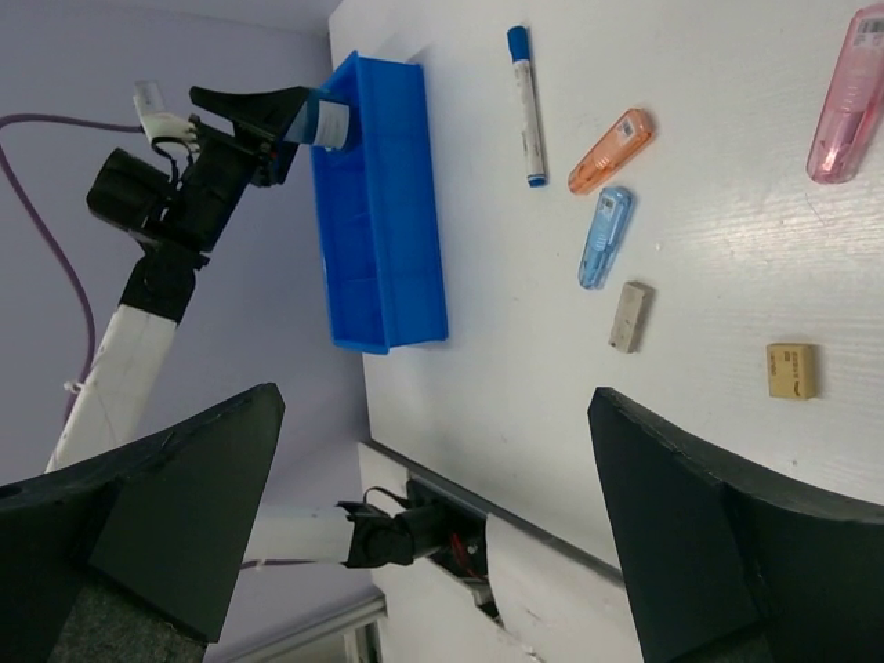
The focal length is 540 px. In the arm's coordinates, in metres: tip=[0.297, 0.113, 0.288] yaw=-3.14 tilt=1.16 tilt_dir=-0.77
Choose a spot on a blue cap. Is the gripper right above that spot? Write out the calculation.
Blue cap: at (517, 35)
Where the gripper would land: (880, 319)
Error right in the picture ≈ -0.291 m
Error up in the picture ≈ 0.218 m
Picture right, in the arm's axes = (cos(yaw), sin(yaw)) = (cos(-3.14), sin(-3.14)) = (-1.000, -0.002)
Picture up, in the arm's axes = (-sin(yaw), cos(yaw)) = (0.002, -1.000)
Move = error right * picture right + error up * picture up = -0.291 * (-1.000, -0.002) + 0.218 * (0.002, -1.000) = (0.291, -0.217) m
New position = tip + move = (0.297, 0.113) + (0.291, -0.217) = (0.588, -0.104) m
Distance to move = sqrt(0.291^2 + (-0.217)^2) = 0.363 m
Lined up (within 0.02 m)? 0.363 >= 0.02, so no
